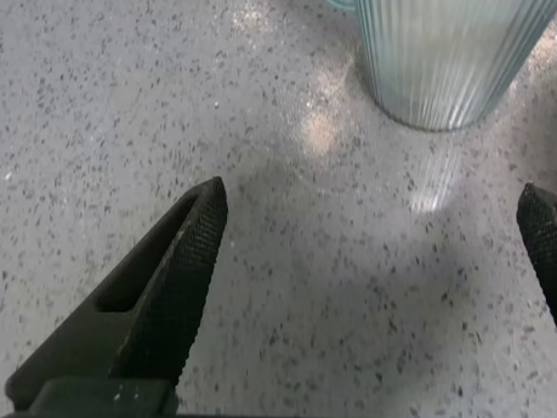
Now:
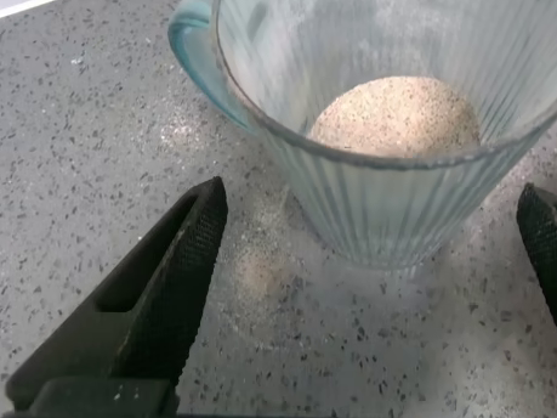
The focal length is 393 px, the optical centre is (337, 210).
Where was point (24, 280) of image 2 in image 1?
[117, 136]
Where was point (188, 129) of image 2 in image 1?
[258, 14]
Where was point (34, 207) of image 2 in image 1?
[123, 78]
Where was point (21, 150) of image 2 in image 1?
[108, 30]
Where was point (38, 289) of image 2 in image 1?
[129, 144]
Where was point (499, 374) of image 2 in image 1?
hidden
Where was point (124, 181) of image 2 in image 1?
[201, 58]
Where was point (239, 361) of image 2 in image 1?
[304, 204]
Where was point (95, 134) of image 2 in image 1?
[173, 18]
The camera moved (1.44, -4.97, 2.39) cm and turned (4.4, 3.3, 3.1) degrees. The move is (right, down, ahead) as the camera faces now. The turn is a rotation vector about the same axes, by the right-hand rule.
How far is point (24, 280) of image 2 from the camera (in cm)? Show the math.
Same point in image 1: (117, 136)
Lens distortion: small
With the camera's turn undone = (117, 136) rotated by (-4.4, -3.3, -3.1) degrees = (86, 178)
Disparity in y = 178 − 280 = -102 px
Pixels from centre = 178 − 210 = -32 px
Depth = (focal length × move down − pixels from centre × move ahead) / disparity = (393 × (-4.97) − (-32) × 2.39) / (-102) = (-1953.21 − (-76.48)) / (-102) = -1876.73 / (-102) = 18.4 cm
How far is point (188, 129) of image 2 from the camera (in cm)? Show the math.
Same point in image 1: (258, 14)
Lens distortion: small
With the camera's turn undone = (258, 14) rotated by (-4.4, -3.3, -3.1) degrees = (228, 53)
Disparity in y = 53 − 129 = -76 px
Pixels from centre = 53 − 210 = -157 px
Depth = (focal length × move down − pixels from centre × move ahead) / disparity = (393 × (-4.97) − (-157) × 2.39) / (-76) = (-1953.21 − (-375.23)) / (-76) = -1577.98 / (-76) = 20.8 cm
